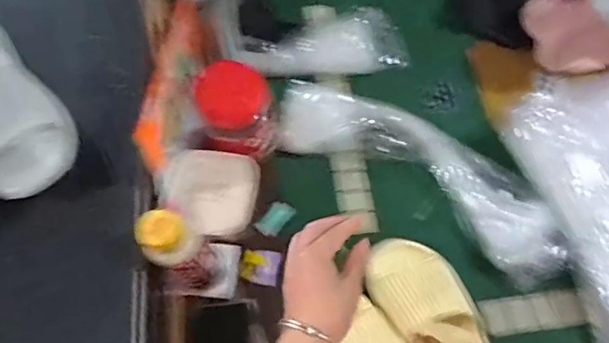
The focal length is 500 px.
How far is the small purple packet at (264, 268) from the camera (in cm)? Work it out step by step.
Endpoints: (239, 268), (282, 267)
Actual size ≈ 5.6 cm
Size in pixels = √((282 - 239)² + (268 - 267)²) = 43 px
Distance = focal length × actual size / size in pixels = 500 × 5.6 / 43 = 65.1 cm
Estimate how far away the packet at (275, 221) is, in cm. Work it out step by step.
Endpoints: (288, 203), (262, 234)
Actual size ≈ 5.4 cm
Size in pixels = √((288 - 262)² + (234 - 203)²) = 40 px
Distance = focal length × actual size / size in pixels = 500 × 5.4 / 40 = 67.5 cm
